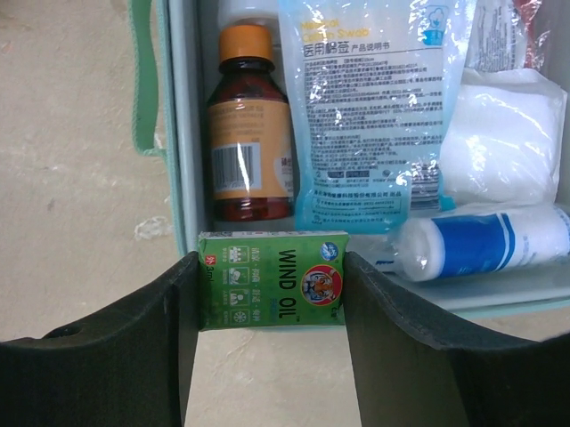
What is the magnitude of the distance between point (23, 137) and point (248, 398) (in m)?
0.215

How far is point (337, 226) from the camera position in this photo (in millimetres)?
217

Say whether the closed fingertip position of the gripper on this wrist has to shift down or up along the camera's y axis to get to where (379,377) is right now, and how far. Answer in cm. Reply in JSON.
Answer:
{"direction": "down", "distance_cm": 2.2}

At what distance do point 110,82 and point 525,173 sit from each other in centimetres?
24.2

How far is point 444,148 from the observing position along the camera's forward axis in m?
0.208

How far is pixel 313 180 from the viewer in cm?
21.3

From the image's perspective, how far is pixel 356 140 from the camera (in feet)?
0.652

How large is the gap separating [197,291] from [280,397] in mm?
163

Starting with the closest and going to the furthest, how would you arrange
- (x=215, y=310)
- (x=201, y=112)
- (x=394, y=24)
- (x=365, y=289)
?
(x=365, y=289) → (x=215, y=310) → (x=394, y=24) → (x=201, y=112)

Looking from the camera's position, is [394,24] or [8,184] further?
[8,184]

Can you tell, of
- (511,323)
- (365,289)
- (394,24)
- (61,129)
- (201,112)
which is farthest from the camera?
(511,323)

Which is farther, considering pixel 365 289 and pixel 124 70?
pixel 124 70

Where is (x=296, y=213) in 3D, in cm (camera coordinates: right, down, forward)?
(0.6, 0.0, 21.7)

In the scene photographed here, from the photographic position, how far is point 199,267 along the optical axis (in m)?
0.130

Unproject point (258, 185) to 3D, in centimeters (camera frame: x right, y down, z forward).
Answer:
(-1.3, -1.4, 19.1)

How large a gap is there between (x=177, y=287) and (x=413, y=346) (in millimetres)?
62

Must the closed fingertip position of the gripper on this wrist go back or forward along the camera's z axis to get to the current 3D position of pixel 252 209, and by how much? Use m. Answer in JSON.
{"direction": "forward", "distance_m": 0.044}

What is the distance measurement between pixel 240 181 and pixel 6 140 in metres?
0.148

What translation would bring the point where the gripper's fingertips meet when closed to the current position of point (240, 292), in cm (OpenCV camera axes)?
(-1.1, 1.0, -1.3)

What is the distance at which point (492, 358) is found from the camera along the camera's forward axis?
0.148 ft

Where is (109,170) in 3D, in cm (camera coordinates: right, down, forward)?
(-10.6, -2.6, 23.1)

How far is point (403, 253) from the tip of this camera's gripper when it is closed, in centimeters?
7.4

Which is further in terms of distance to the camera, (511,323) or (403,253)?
(511,323)

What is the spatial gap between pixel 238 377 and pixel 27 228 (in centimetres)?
16.1

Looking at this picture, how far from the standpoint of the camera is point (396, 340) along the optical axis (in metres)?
0.079

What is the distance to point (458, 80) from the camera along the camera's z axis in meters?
0.182

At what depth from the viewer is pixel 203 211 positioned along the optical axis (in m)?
0.189
